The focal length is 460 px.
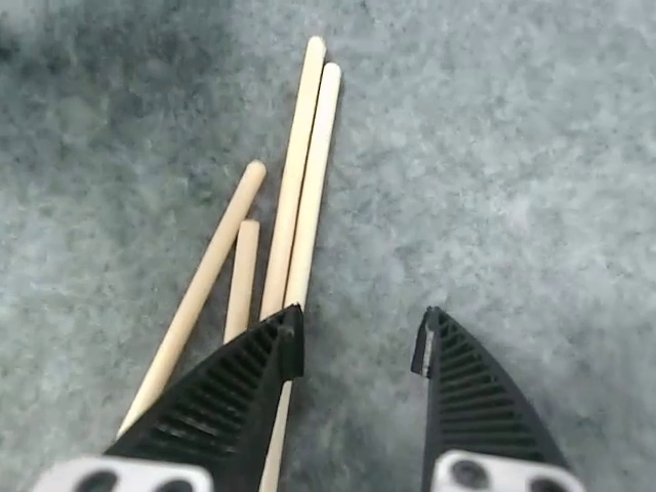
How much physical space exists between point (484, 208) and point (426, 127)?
31 mm

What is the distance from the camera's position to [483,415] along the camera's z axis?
3.52 inches

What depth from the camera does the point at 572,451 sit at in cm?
12.8

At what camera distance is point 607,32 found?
6.03 inches

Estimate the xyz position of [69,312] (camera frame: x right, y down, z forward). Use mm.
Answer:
(-75, 21, 137)

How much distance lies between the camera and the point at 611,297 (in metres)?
0.136

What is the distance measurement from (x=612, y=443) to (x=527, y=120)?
0.097 metres

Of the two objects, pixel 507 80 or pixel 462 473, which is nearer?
pixel 462 473

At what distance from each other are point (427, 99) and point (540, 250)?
0.190 feet

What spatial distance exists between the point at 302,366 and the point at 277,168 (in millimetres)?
60

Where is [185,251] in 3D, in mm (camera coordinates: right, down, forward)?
(-42, 3, 140)

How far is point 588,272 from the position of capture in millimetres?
137

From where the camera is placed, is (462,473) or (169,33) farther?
(169,33)

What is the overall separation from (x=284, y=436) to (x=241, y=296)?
1.58 inches

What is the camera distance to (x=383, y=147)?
14.6 cm

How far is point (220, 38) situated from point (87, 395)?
0.386 ft

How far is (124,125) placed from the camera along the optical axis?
14.9 cm

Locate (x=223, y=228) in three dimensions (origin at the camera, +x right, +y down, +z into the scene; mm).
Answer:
(-29, -4, 136)

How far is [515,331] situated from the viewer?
13.4 cm

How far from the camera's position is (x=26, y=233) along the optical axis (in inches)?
5.59
